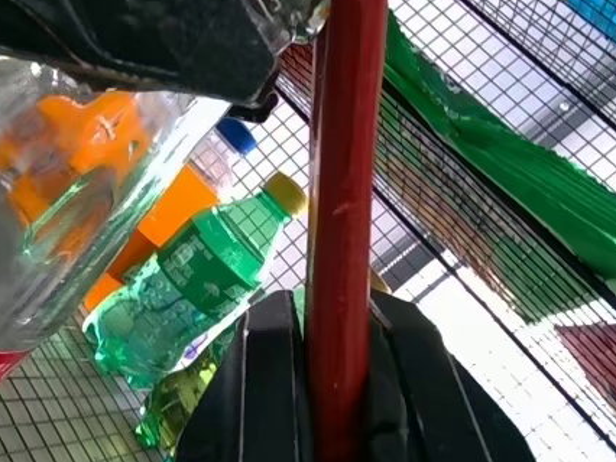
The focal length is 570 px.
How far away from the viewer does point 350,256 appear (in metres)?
0.067

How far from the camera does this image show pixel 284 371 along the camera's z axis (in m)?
0.073

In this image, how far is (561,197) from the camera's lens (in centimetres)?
18.1

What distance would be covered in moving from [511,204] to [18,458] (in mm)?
202

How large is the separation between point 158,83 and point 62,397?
0.243 metres

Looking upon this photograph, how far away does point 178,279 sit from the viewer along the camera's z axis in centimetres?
32.4

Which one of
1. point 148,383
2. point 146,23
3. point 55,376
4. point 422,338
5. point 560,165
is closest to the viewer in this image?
point 146,23

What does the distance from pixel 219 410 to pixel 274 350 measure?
12 mm

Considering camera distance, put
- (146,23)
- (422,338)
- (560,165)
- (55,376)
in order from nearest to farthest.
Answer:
(146,23) → (422,338) → (560,165) → (55,376)

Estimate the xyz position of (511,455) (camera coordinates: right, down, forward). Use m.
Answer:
(0.023, 0.025, 0.065)

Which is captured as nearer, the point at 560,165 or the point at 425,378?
the point at 425,378

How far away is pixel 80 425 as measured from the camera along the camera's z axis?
0.849 ft

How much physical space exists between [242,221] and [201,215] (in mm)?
26

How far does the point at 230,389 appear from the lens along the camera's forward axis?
7.1 centimetres

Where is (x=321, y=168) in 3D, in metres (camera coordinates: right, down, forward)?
(0.002, -0.007, 0.067)

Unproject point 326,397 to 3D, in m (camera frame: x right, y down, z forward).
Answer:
(0.002, 0.020, 0.069)

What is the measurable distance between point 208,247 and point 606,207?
0.685 feet

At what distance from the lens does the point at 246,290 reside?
0.331 m

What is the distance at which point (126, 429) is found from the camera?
29.5cm

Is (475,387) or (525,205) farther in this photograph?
(525,205)

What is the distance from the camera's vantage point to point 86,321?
0.340 meters

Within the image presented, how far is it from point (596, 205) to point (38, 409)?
0.230 meters

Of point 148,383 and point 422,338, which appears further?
point 148,383
